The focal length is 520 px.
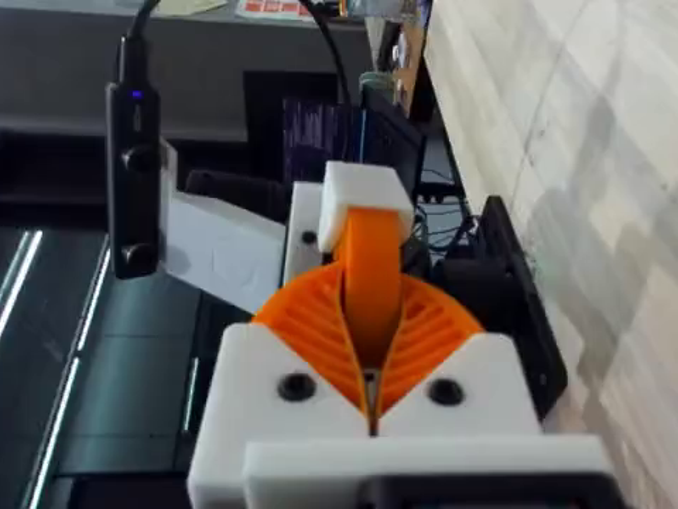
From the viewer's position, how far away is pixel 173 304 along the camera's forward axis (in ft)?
11.77

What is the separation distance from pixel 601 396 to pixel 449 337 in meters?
0.22

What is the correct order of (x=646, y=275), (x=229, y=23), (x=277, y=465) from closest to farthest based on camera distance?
(x=277, y=465)
(x=646, y=275)
(x=229, y=23)

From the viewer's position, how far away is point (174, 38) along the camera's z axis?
3010mm

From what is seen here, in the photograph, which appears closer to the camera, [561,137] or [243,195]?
[243,195]

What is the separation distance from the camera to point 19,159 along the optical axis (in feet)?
10.79

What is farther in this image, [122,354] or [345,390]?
[122,354]

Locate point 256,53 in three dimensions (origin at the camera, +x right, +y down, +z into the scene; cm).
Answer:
(-48.8, -119.8, 307.5)

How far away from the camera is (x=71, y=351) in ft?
10.22

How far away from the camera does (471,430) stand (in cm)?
10.9

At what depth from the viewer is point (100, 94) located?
3154 mm

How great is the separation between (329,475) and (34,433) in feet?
10.78

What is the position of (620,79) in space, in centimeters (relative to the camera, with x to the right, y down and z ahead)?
(16.5, -10.2, 29.5)

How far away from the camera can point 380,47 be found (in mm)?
2010

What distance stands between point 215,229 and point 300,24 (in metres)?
3.04

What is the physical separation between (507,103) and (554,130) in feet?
0.33

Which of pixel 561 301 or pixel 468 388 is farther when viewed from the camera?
pixel 561 301

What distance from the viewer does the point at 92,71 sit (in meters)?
3.07

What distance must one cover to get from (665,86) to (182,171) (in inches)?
11.03

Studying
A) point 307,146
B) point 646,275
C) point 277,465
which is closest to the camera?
point 277,465

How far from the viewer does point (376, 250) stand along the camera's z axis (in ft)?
0.53

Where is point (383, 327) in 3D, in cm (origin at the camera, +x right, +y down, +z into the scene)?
(1.4, 2.2, 15.8)

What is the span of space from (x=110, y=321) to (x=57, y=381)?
0.52m
